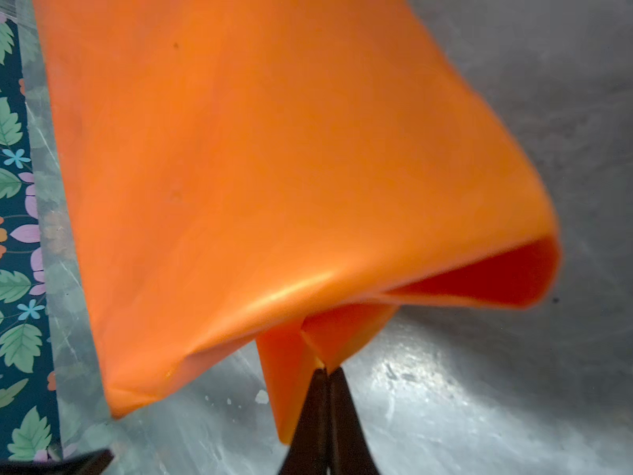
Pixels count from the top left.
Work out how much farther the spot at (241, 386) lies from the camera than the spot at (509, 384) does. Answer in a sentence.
The extra depth of the spot at (241, 386) over the spot at (509, 384) is 8.8 cm.

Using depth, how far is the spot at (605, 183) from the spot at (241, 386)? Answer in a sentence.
The distance from the spot at (605, 183) to the spot at (241, 386) is 21.0 cm.

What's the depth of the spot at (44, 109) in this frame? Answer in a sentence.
The depth of the spot at (44, 109) is 38.9 cm.

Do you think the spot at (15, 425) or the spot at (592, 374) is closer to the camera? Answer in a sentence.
Of the spot at (592, 374) and the spot at (15, 425), the one nearer the lens is the spot at (592, 374).

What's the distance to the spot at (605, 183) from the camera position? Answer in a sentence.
The spot at (605, 183) sits 7.9 cm from the camera.

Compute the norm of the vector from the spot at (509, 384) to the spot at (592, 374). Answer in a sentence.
A string stretched from the spot at (509, 384) to the spot at (592, 374) would measure 2.5 cm.

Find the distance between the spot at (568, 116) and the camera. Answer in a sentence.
The distance between the lens and the spot at (568, 116) is 8.2 cm.

